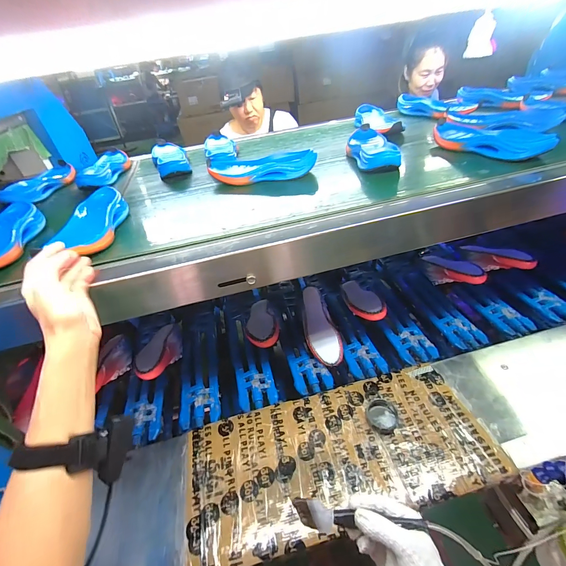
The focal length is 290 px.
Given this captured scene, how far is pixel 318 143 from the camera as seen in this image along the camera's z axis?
83.6 cm

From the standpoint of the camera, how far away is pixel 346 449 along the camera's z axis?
0.56 metres

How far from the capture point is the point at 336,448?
565mm

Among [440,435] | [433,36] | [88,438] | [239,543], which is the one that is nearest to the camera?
[88,438]

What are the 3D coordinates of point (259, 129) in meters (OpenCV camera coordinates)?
(-0.107, -0.691, 1.325)

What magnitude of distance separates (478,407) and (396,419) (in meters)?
0.17

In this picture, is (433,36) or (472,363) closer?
(472,363)

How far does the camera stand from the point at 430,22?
1242mm

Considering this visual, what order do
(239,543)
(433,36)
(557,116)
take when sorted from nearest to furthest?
(239,543), (557,116), (433,36)

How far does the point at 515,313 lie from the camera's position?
813mm

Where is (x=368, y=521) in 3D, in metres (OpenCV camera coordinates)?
(0.104, 0.289, 0.356)

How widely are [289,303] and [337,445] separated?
456mm

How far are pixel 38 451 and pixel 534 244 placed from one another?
4.258 feet

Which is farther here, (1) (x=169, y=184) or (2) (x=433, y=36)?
(2) (x=433, y=36)

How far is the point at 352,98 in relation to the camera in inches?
69.87

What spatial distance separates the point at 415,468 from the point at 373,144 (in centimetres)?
70.0

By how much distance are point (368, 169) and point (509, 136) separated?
0.30 meters

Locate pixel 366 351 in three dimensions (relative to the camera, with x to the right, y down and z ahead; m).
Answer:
(0.220, 0.180, 0.768)

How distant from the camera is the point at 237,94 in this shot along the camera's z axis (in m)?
1.13

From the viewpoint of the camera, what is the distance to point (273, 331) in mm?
707

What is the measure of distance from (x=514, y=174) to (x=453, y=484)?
1.855 feet

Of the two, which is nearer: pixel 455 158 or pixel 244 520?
pixel 244 520

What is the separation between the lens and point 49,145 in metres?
0.90
